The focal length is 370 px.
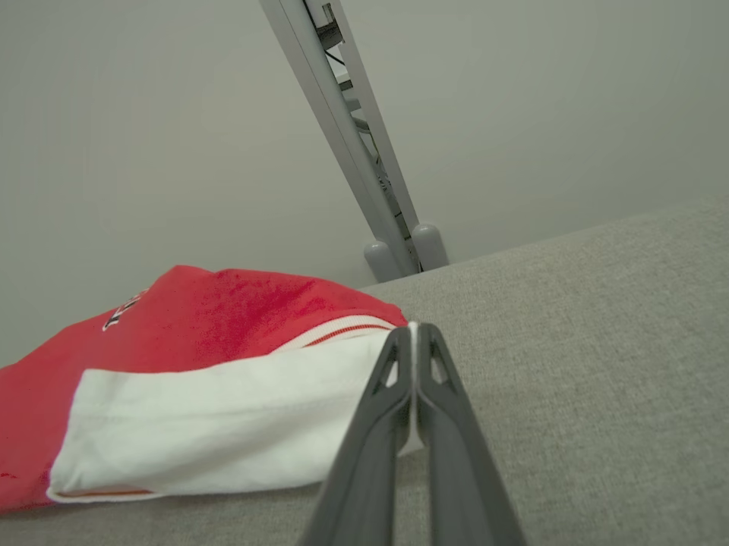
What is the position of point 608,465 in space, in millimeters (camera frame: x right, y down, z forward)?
(81, 65, 112)

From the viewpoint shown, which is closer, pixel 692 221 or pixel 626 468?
pixel 626 468

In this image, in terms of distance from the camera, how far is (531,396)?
145 mm

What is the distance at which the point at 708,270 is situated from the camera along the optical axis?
0.158 meters

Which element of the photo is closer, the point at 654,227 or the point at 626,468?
the point at 626,468

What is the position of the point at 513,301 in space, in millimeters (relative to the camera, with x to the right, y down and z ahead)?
(81, 15, 197)

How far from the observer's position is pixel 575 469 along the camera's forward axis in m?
0.116

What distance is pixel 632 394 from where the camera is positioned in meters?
0.127

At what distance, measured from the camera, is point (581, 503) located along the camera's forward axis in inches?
4.23

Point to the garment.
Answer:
(225,410)

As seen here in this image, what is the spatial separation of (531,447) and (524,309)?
0.078 m

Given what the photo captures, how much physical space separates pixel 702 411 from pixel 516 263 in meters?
0.124

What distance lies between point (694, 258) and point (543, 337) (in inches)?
3.45

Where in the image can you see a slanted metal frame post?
(370, 173)

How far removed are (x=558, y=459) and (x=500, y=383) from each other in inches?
1.60

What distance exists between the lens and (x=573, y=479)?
0.373ft

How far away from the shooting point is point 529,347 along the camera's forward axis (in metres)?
0.166

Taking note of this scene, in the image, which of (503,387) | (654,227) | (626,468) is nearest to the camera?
(626,468)

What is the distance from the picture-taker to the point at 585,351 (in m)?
0.152
